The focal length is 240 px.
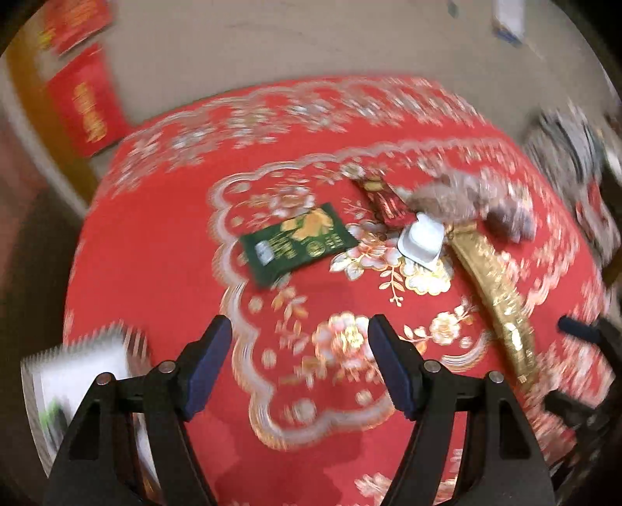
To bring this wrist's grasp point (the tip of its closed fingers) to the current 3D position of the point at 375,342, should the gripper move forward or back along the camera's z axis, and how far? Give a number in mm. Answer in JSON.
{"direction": "back", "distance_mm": 26}

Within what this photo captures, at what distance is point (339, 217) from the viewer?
225 millimetres

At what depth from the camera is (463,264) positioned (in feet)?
0.612

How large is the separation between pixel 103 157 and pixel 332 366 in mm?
686

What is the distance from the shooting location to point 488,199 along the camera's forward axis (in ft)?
0.651

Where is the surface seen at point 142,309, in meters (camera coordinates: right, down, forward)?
(-0.150, 0.052, 0.191)

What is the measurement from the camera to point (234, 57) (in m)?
0.367

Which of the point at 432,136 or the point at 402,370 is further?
the point at 432,136

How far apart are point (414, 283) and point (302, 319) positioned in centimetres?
10.3

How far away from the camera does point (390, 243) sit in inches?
8.49

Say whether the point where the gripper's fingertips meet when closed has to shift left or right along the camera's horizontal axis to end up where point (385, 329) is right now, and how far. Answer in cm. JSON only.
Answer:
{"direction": "right", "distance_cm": 3.8}

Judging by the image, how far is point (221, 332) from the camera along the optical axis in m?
0.101

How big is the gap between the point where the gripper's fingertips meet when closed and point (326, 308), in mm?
61

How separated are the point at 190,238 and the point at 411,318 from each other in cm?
22.1

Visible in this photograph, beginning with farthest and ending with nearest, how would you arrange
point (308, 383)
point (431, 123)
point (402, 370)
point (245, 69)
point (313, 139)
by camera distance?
point (245, 69) > point (431, 123) > point (313, 139) > point (308, 383) > point (402, 370)

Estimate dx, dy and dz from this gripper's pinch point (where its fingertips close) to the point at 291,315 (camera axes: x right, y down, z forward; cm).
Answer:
(-0.6, 1.2, 5.5)

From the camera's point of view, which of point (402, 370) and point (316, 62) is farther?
point (316, 62)

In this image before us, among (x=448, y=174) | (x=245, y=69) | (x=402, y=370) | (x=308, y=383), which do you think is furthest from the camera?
(x=245, y=69)

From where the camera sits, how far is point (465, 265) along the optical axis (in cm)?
18.6

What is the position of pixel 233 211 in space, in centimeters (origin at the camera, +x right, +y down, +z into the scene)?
(-6.8, -4.6, 24.2)

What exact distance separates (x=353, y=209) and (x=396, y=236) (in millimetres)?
51

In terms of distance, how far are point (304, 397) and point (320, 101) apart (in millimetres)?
443

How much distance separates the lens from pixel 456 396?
2.14 inches

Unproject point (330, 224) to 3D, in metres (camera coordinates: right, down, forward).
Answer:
(0.028, -0.029, 0.218)

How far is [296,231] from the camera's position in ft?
0.693

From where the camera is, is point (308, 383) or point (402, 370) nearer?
point (402, 370)

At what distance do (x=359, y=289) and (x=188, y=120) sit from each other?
42.3cm
